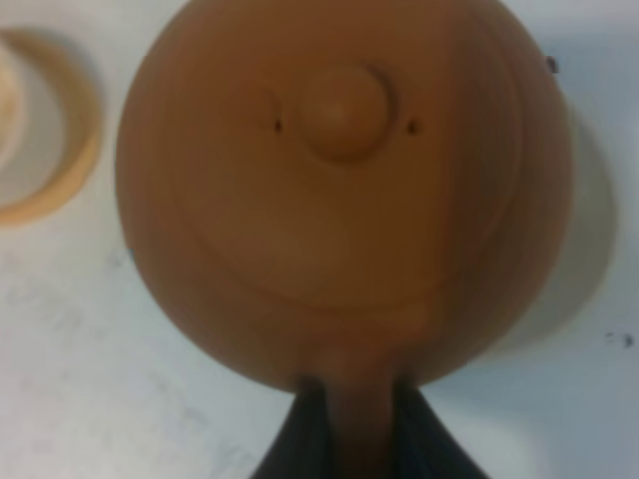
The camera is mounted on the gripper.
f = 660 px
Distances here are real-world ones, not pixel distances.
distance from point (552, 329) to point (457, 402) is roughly 4.6 cm
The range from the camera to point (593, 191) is 25.6 cm.
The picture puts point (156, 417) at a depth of 23.8 cm.
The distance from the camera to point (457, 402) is 24.4 cm.
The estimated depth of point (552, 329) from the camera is 24.9 cm.
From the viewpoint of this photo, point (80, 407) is 23.7 cm away.
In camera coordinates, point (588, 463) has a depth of 24.4 cm.
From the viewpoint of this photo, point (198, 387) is 24.0 cm away.
